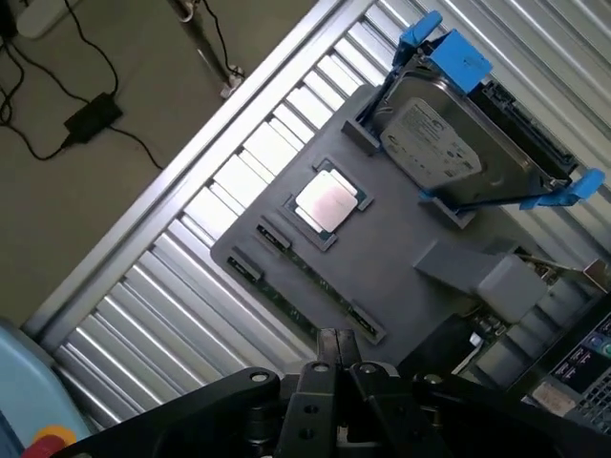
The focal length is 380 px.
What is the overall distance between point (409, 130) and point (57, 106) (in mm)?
1276

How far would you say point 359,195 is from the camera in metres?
0.32

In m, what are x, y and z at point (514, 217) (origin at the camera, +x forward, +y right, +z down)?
(0.338, 0.190, -0.015)

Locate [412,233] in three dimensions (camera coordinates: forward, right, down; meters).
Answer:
(0.331, 0.095, 0.000)

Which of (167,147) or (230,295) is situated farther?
(167,147)

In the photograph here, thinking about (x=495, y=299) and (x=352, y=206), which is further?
(x=352, y=206)

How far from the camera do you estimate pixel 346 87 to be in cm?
33.4

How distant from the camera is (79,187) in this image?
45.98 inches

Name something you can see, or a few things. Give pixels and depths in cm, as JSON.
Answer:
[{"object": "ram", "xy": [302, 298], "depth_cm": 33.4}]

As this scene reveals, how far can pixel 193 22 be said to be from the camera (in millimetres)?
518

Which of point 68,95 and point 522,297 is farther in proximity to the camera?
point 68,95

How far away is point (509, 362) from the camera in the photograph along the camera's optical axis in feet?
1.13

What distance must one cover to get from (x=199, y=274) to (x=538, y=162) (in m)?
0.27

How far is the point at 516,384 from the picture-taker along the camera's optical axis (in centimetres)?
32.7

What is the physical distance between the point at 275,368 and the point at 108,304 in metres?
0.16

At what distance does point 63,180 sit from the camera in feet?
3.83

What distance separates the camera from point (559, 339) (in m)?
0.32

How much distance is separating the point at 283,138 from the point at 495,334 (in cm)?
22.9
